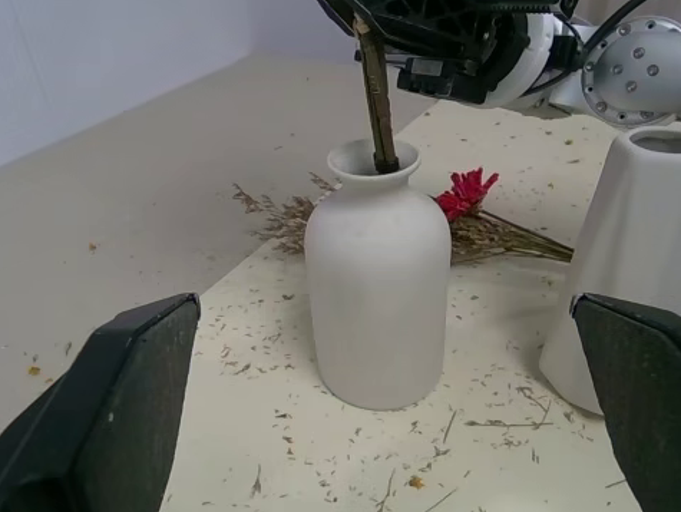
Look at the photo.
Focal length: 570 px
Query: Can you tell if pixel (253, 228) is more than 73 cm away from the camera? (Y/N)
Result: N
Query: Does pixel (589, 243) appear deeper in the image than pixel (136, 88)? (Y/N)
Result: N
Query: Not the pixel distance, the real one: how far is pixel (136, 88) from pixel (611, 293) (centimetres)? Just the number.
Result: 70.3
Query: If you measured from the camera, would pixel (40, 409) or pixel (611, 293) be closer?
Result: pixel (40, 409)
